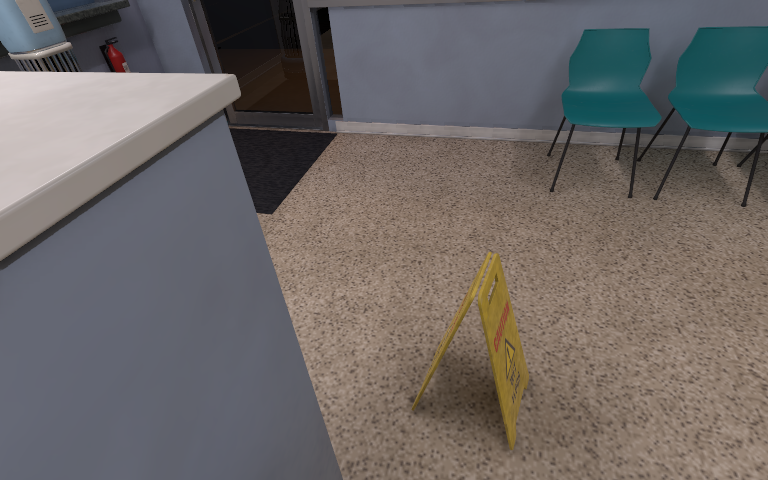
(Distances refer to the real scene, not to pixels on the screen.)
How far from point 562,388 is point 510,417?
314mm

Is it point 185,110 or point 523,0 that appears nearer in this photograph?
point 185,110

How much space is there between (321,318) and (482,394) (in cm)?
75.4

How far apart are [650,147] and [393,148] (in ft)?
5.873

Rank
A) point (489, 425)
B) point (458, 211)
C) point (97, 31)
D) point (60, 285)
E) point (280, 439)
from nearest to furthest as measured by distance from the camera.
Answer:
point (60, 285), point (280, 439), point (489, 425), point (458, 211), point (97, 31)

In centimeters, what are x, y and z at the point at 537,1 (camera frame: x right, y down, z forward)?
(93.5, -145.3, 248.1)

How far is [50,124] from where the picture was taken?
1.359 ft

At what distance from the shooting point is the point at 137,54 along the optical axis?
3.212 m

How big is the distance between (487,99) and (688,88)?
1.168m

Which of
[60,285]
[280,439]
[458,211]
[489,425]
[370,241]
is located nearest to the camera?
[60,285]

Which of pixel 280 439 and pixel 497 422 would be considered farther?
pixel 497 422

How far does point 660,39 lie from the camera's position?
2.437 metres

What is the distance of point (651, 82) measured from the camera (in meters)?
2.588

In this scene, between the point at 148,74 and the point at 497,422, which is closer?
the point at 148,74

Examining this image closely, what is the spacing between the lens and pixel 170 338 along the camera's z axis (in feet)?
1.576

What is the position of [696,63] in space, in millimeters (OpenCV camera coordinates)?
(1727, -975, 2250)

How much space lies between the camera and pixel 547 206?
236.7 centimetres

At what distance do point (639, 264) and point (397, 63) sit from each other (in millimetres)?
2038

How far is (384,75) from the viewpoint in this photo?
9.868ft

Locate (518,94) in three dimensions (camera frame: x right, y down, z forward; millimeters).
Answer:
(939, -1016, 2844)

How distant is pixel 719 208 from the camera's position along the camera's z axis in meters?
2.238

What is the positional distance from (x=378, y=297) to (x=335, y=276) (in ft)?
0.879

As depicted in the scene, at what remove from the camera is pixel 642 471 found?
1253mm
